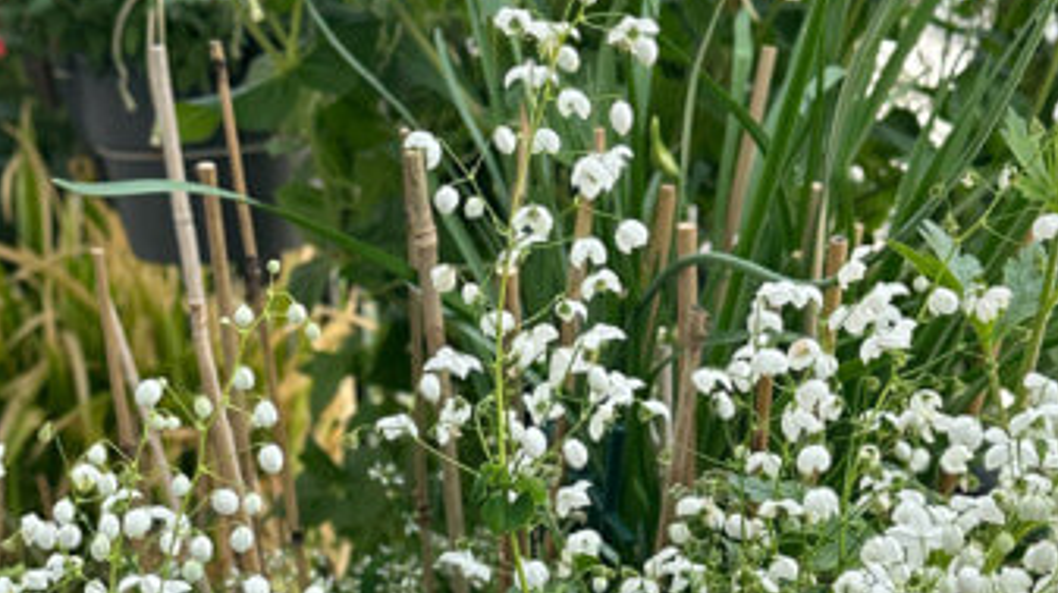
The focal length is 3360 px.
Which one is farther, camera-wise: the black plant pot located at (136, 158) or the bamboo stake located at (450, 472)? black plant pot
